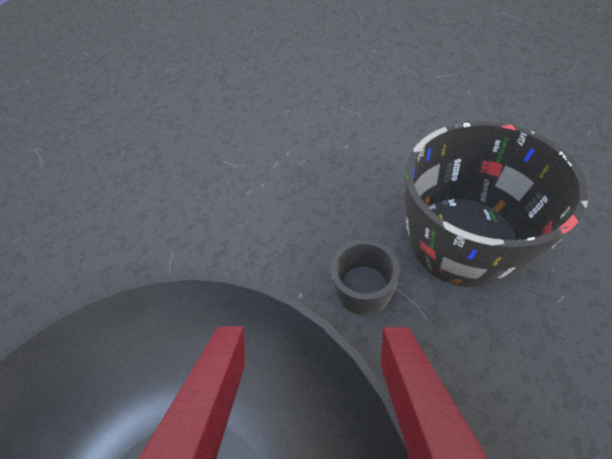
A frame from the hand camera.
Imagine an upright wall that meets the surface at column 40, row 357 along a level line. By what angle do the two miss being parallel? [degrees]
31°

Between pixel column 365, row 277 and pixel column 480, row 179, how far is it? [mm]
84 mm

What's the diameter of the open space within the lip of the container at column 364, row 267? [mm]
27 mm

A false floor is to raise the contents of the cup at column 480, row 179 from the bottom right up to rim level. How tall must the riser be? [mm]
48 mm

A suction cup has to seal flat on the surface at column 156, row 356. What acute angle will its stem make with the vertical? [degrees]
37°

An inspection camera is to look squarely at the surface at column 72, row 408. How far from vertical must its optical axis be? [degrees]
37°

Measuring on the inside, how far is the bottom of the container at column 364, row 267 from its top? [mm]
21 mm

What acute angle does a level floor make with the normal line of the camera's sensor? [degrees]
55°

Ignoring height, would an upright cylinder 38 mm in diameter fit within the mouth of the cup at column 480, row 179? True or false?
true

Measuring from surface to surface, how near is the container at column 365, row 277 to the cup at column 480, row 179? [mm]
12 mm

